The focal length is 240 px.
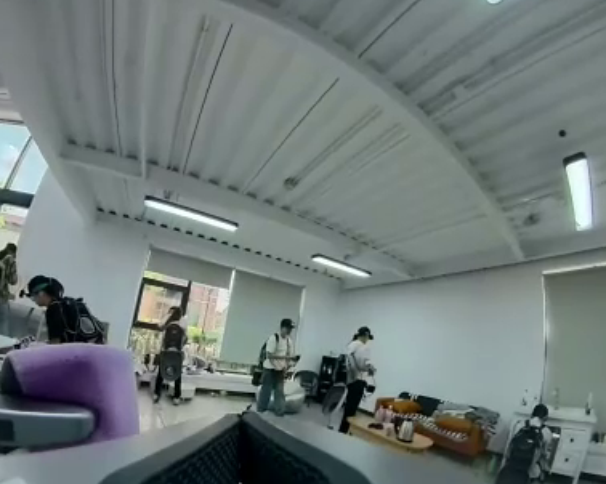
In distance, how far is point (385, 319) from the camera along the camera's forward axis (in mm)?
4672

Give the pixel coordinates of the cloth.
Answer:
(71,385)

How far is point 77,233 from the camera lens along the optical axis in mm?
3140

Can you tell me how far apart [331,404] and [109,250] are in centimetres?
433.8

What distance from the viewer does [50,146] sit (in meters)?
1.64

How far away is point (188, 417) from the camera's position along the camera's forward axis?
92.19 inches

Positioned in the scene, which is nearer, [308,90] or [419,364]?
[308,90]

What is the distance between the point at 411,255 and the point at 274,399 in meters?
3.21

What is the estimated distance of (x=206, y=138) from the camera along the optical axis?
2.12 metres

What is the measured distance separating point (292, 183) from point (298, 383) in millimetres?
3654

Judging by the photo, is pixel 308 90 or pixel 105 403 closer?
pixel 105 403

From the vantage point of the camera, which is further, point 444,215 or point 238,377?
point 238,377

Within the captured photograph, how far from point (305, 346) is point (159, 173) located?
4395 mm

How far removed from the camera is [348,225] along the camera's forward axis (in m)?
3.46

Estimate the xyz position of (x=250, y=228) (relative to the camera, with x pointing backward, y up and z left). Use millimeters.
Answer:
(-3845, 230, 812)

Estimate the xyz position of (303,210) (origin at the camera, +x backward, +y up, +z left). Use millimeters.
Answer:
(-3224, 403, -14)

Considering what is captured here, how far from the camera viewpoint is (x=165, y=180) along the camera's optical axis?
2.46 metres

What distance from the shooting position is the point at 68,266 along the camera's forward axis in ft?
9.59
